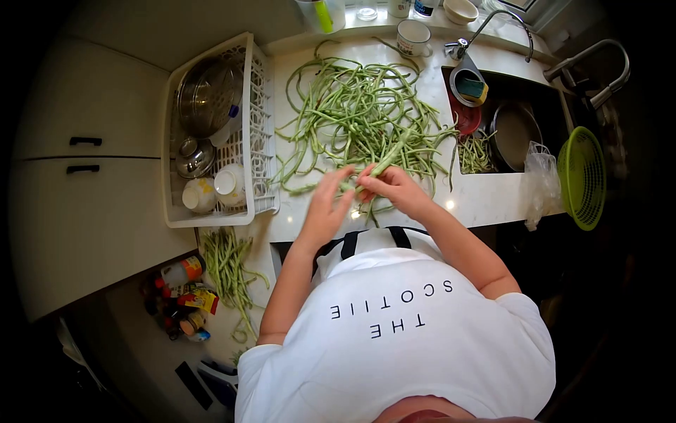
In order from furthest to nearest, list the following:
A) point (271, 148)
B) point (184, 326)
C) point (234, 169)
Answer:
point (184, 326) → point (271, 148) → point (234, 169)

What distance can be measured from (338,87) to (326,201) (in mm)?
371

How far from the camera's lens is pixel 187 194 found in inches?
19.51

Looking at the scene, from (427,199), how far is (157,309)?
3.199ft

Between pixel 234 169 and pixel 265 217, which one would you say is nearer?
pixel 234 169

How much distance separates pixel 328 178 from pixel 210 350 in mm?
1045

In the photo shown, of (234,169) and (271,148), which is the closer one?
(234,169)

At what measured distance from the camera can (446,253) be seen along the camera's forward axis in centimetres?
35.4

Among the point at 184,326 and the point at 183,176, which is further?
the point at 184,326

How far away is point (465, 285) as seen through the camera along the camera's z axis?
0.223 metres

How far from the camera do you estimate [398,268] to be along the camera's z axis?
0.880 feet

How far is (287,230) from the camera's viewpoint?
1.963 ft

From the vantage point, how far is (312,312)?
250 millimetres

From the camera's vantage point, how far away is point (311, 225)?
35.6 centimetres

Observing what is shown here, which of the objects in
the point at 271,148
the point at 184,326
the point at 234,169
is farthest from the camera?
the point at 184,326

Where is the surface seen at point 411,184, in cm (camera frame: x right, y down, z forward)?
(12.0, -3.8, 34.4)

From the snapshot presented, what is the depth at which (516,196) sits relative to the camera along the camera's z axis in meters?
0.482

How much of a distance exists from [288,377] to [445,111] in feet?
2.139

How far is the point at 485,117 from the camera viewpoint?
2.286 ft

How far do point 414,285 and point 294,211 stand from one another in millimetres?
419

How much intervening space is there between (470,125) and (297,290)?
2.609 ft

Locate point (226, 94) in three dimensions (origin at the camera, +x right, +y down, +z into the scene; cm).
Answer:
(-32.6, -32.6, 49.7)

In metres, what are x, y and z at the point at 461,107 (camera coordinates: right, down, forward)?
(0.466, -0.383, 0.665)
